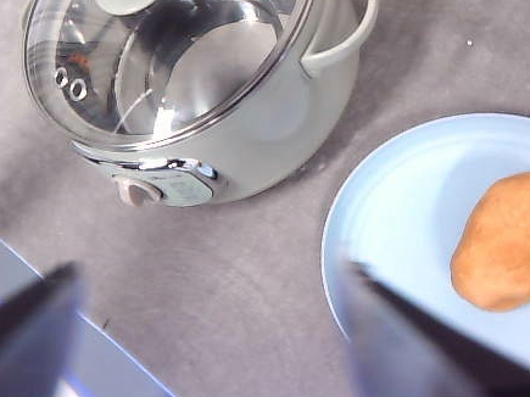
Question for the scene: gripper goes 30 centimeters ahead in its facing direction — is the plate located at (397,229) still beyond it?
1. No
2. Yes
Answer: 1.
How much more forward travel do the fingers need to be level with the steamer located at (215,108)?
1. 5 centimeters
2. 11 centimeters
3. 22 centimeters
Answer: 3.
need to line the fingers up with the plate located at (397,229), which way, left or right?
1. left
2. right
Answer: 2.
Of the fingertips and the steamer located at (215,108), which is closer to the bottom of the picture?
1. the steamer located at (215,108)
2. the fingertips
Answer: 2.
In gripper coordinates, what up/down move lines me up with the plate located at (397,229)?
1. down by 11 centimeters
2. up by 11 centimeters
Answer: 1.
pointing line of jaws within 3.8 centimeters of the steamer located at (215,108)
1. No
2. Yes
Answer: 2.
